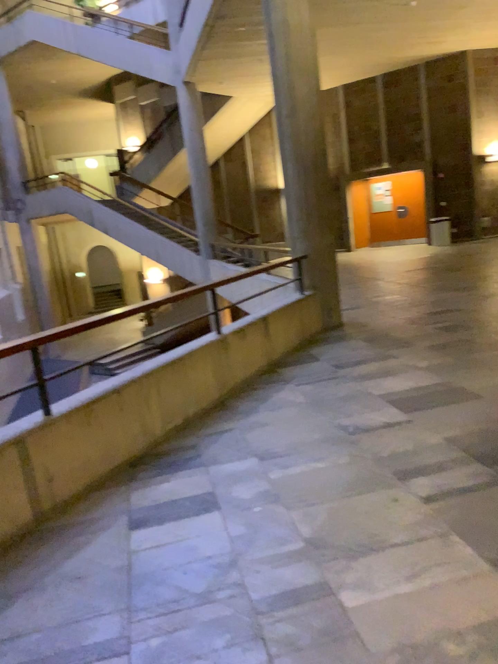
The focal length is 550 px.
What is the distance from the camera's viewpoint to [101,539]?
2576 mm

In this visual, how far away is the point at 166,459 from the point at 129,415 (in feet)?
1.34

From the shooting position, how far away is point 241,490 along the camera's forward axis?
2873mm

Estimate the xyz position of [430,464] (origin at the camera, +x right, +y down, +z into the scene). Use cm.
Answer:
(96, 73, 289)

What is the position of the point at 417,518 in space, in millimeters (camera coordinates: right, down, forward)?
(746, 852, 2422)

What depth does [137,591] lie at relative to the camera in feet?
7.14

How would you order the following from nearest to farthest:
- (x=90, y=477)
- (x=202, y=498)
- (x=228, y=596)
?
(x=228, y=596) → (x=202, y=498) → (x=90, y=477)

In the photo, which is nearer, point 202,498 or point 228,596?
point 228,596

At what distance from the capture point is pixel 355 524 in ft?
8.00

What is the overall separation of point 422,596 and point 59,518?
5.95 feet

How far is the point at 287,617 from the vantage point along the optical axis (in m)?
1.94

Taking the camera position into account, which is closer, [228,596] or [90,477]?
[228,596]

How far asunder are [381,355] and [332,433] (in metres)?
1.62

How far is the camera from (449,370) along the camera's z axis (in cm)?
428

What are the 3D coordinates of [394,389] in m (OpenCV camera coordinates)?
(1.08, 0.47, 4.06)

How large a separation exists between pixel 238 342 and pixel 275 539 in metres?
2.54

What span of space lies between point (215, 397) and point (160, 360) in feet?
2.27

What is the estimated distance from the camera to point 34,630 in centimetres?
203

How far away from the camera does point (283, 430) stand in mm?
3574

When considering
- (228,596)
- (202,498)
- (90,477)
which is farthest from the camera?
(90,477)

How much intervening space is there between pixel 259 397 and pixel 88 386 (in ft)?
4.64

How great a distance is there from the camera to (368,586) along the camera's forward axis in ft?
6.69
